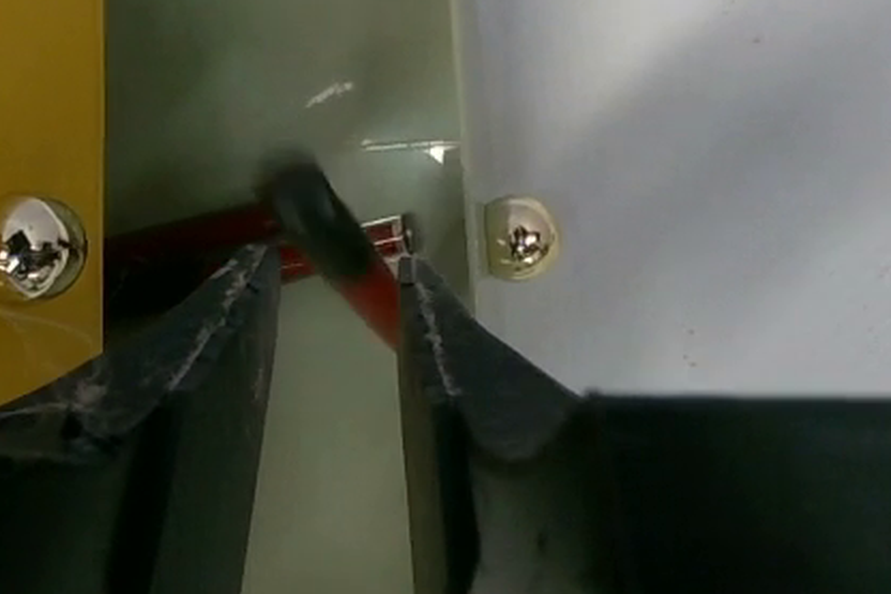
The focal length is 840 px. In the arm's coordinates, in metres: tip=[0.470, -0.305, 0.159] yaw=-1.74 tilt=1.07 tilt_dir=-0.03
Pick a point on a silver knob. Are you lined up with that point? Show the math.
Silver knob: at (521, 226)
Where the gripper would land if it went straight down: (449, 297)
Error right in the picture ≈ 0.028 m
Error up in the picture ≈ 0.017 m
Picture right, in the arm's axes = (cos(yaw), sin(yaw)) = (cos(-1.74), sin(-1.74)) = (-0.168, -0.986)
Picture up, in the arm's axes = (-sin(yaw), cos(yaw)) = (0.986, -0.168)
Move = error right × picture right + error up × picture up = 0.028 × (-0.168, -0.986) + 0.017 × (0.986, -0.168) = (0.012, -0.030) m
New position = tip + move = (0.470, -0.305) + (0.012, -0.030) = (0.482, -0.335) m
Length of the move = √(0.012² + (-0.030)²) = 0.032 m
Lined up (within 0.02 m)? 0.032 ≥ 0.02, so no
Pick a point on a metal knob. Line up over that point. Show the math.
Metal knob: at (26, 241)
Where the gripper would land if it went straight down: (449, 297)
Error right in the picture ≈ -0.060 m
Error up in the picture ≈ 0.007 m
Picture right, in the arm's axes = (cos(yaw), sin(yaw)) = (cos(-1.74), sin(-1.74)) = (-0.168, -0.986)
Picture up, in the arm's axes = (-sin(yaw), cos(yaw)) = (0.986, -0.168)
Move = error right × picture right + error up × picture up = -0.060 × (-0.168, -0.986) + 0.007 × (0.986, -0.168) = (0.017, 0.058) m
New position = tip + move = (0.470, -0.305) + (0.017, 0.058) = (0.487, -0.247) m
Length of the move = √(0.017² + 0.058²) = 0.060 m
Lined up before moving (within 0.02 m)? 0.060 ≥ 0.02, so no
